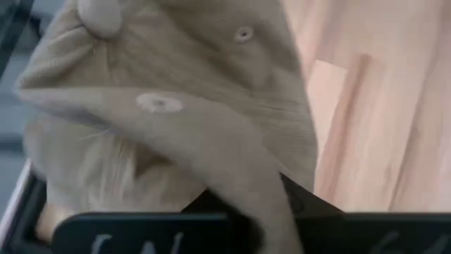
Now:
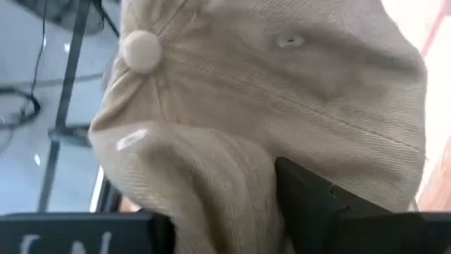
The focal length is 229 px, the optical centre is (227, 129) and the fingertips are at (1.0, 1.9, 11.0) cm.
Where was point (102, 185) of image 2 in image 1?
[21, 190]
